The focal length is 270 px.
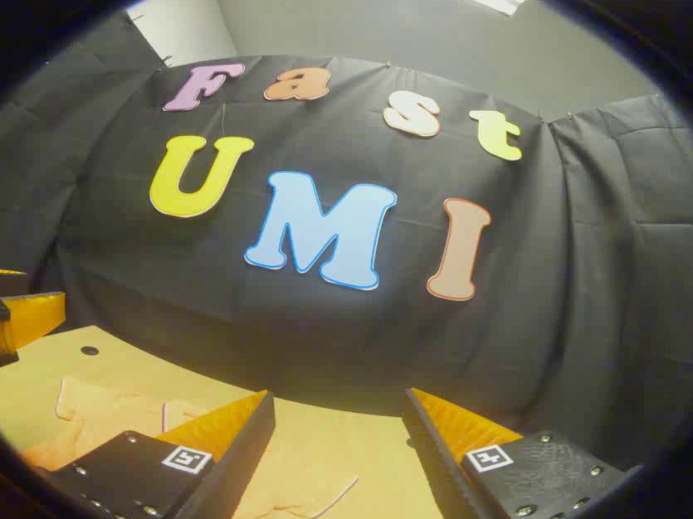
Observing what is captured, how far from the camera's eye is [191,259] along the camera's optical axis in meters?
0.612

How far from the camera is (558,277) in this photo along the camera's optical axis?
2.182 feet

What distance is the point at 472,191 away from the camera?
67.6 centimetres

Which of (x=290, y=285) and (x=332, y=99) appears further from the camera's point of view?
(x=332, y=99)

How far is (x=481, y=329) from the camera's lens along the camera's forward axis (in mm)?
643

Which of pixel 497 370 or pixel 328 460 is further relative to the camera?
pixel 497 370

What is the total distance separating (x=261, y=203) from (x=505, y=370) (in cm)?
88.3

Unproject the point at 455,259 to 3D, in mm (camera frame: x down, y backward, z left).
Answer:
(-5, -653, -284)

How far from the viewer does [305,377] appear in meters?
0.600

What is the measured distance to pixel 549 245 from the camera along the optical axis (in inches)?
26.45

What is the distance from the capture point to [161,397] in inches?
14.96

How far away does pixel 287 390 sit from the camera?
59.2cm

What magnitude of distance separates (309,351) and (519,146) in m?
1.007

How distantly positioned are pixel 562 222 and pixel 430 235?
1.775 feet

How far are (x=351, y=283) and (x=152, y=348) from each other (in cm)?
60.8

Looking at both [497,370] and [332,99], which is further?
[332,99]

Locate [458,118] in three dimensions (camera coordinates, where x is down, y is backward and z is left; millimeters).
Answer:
(-541, -712, -372)

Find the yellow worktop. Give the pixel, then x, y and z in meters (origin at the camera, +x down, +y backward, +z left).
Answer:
[372, 463], at (0.431, -0.356, -0.052)
